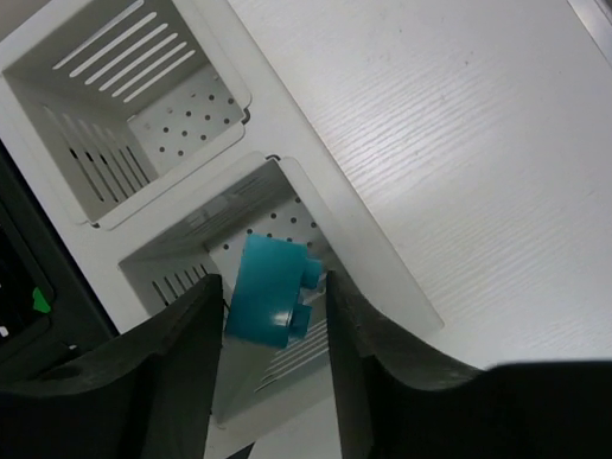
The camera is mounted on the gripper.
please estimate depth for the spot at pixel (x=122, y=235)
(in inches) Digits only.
7.0
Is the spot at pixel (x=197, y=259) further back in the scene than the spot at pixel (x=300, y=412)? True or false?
True.
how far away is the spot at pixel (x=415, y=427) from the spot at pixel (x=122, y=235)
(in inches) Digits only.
6.1
